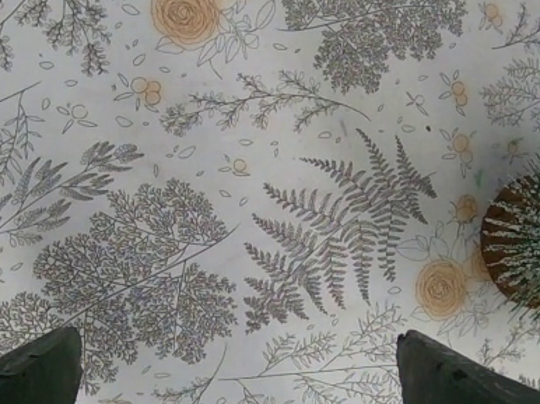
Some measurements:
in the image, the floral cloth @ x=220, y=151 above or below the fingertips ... above
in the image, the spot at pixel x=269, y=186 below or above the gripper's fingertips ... above
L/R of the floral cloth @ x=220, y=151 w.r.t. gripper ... left
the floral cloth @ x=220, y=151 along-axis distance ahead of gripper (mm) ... 179
